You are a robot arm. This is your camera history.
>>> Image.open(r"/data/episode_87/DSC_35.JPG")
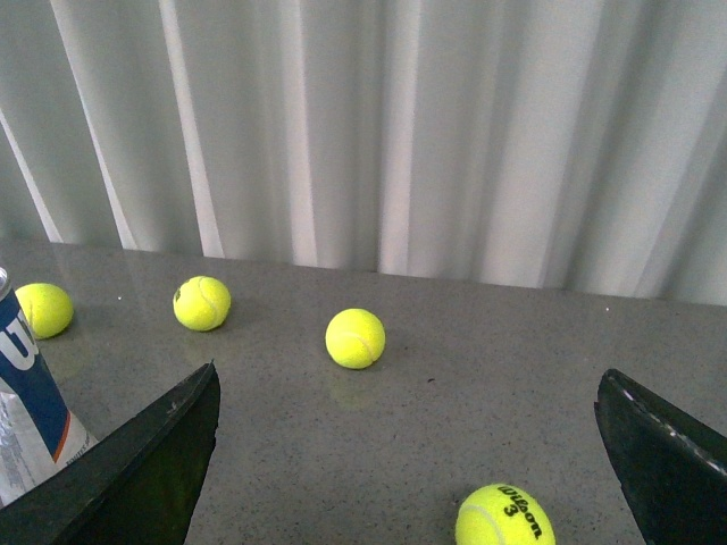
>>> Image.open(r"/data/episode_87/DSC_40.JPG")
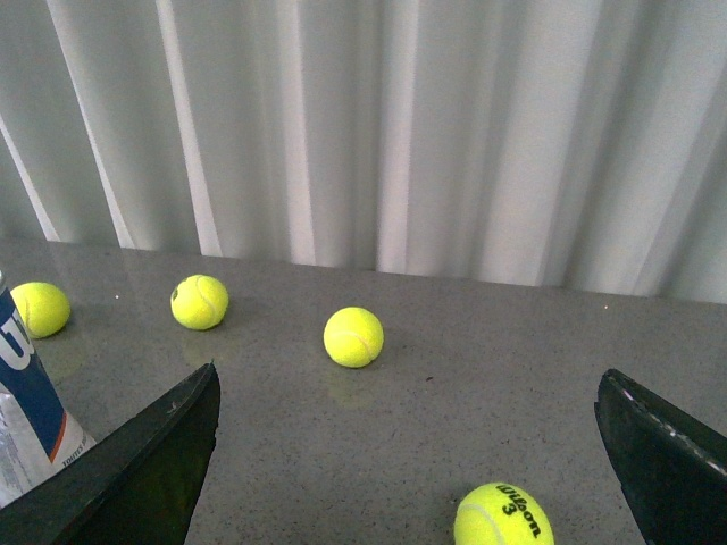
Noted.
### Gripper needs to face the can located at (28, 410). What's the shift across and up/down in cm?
20.8 cm left, 13.3 cm down

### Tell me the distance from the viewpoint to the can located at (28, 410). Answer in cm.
Approx. 26.7 cm

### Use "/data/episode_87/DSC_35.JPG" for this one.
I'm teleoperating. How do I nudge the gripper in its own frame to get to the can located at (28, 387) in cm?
21.1 cm left, 12.4 cm down, 12.5 cm forward

